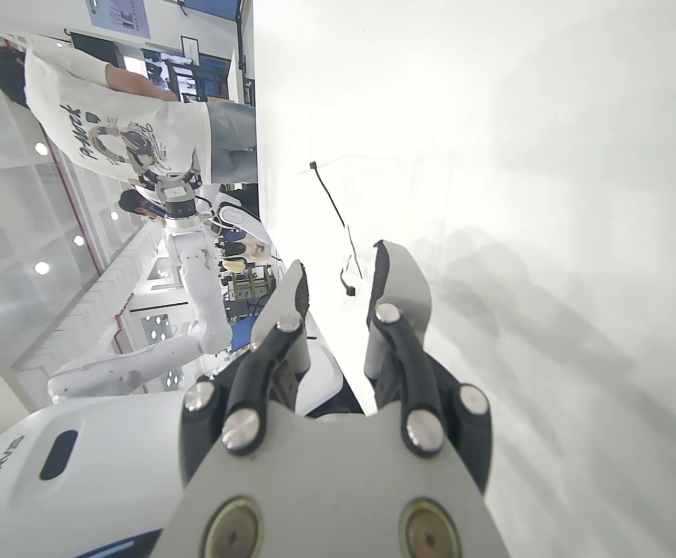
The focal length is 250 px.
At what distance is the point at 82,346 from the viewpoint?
145.90 inches

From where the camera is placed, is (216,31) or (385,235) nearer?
(385,235)

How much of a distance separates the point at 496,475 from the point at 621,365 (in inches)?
3.25

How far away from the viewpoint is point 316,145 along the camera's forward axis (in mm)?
286

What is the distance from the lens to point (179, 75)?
2596mm

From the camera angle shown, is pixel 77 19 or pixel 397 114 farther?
pixel 77 19

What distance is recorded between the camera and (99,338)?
400.2cm

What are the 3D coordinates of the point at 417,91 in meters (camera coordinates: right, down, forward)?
(0.043, -0.100, 0.136)

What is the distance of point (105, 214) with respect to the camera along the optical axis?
178.83 inches

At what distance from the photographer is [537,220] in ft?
0.297

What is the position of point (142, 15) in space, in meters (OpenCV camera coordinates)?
(-2.551, -3.190, 2.960)

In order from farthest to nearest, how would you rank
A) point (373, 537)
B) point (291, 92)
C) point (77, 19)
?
point (77, 19) → point (291, 92) → point (373, 537)

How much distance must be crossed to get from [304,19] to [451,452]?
0.401 meters

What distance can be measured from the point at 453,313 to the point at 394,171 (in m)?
0.098

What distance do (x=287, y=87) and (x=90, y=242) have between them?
597.4 cm

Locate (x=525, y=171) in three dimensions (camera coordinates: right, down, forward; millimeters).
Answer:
(71, -37, 92)

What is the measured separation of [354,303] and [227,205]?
2037 mm

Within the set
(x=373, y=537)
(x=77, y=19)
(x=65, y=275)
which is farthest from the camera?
(x=65, y=275)

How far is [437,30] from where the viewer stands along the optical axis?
0.395ft

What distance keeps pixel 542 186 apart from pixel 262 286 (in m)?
4.072

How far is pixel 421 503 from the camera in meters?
0.046

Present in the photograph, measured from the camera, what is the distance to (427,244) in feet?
0.464

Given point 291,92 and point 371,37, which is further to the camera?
point 291,92
